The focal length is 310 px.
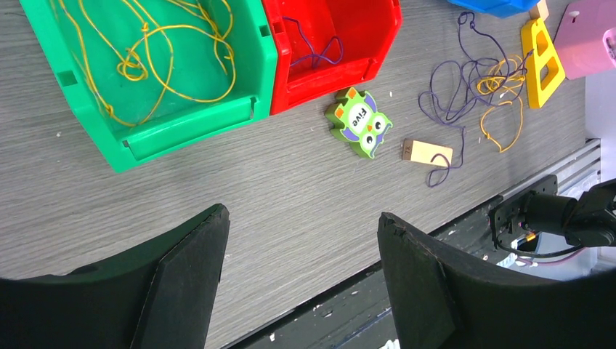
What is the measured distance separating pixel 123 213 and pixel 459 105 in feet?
1.365

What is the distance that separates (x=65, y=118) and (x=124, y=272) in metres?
0.206

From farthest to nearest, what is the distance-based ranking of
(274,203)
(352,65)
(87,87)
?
1. (274,203)
2. (352,65)
3. (87,87)

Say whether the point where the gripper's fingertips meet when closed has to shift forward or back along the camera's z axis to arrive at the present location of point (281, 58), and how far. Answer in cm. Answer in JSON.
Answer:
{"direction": "forward", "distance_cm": 6.2}

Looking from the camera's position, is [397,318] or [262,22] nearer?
[397,318]

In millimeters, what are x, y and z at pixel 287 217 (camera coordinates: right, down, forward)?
(-21, 41, 313)

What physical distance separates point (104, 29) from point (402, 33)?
0.975 feet

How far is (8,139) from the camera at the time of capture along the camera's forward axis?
0.204 meters

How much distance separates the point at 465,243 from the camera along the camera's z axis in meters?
0.465

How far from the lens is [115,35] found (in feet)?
0.734

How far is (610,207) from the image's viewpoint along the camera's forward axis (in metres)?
0.409

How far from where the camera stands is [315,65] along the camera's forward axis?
12.15 inches

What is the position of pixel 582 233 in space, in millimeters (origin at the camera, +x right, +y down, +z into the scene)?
(380, 80, 429)

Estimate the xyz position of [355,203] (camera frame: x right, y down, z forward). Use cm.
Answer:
(5.3, 3.2, 35.4)

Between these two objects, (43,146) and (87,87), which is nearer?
(87,87)

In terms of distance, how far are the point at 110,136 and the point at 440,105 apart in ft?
1.223

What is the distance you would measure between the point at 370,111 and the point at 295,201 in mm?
122

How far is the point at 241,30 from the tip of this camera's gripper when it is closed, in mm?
141

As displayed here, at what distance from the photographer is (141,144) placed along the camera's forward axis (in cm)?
20.6

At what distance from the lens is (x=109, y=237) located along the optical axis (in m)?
0.238

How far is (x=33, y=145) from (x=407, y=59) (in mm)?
364

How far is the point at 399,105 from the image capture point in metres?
0.372

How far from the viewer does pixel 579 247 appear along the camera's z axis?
452 mm

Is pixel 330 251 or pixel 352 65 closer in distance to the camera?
pixel 352 65

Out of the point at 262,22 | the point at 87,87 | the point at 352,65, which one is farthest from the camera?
the point at 352,65

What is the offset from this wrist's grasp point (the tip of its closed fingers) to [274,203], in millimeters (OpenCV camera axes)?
(-29, 9, 155)

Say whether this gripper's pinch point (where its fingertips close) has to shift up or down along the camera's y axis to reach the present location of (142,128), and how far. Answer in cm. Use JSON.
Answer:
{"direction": "up", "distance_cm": 5.0}
